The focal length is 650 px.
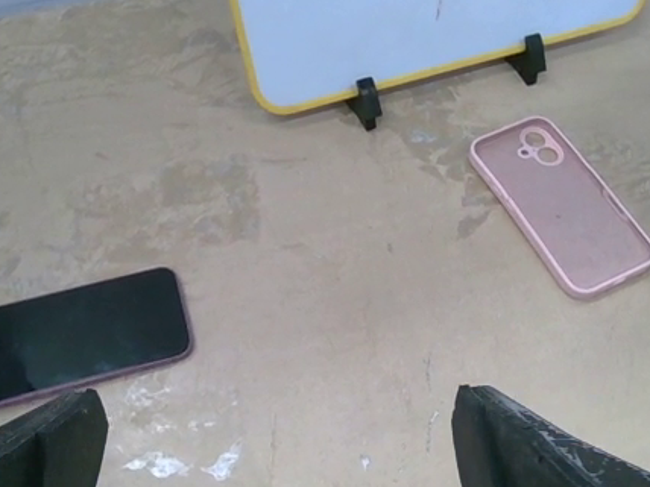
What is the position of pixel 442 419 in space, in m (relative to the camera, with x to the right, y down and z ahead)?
(0.075, 0.113, 0.411)

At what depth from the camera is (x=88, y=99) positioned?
1.798 feet

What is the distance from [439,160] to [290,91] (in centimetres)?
12.7

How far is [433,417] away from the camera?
41.2cm

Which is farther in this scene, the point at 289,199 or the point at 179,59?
the point at 179,59

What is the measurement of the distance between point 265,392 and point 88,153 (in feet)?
0.80

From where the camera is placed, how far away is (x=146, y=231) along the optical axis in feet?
1.58

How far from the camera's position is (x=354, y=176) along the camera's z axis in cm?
51.1

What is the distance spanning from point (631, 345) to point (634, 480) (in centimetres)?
39.1

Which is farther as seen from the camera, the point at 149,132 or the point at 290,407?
the point at 149,132

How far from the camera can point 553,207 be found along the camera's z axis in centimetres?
49.7

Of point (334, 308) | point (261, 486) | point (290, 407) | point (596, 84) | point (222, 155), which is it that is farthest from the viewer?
point (596, 84)

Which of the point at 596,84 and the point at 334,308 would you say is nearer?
the point at 334,308

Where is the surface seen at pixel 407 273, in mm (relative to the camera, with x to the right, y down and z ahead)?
(59, 22, 467)

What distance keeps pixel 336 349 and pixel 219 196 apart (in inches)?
6.00

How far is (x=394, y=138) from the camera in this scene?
1.743ft

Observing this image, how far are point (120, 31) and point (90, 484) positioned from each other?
0.53m

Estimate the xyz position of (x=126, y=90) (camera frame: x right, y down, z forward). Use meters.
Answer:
(-0.167, -0.128, 0.554)

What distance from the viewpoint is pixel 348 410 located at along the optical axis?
413 millimetres

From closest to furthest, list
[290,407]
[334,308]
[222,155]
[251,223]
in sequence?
[290,407], [334,308], [251,223], [222,155]

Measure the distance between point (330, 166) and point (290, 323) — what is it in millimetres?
138

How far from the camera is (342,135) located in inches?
20.97

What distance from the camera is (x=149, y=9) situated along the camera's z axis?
60.7cm
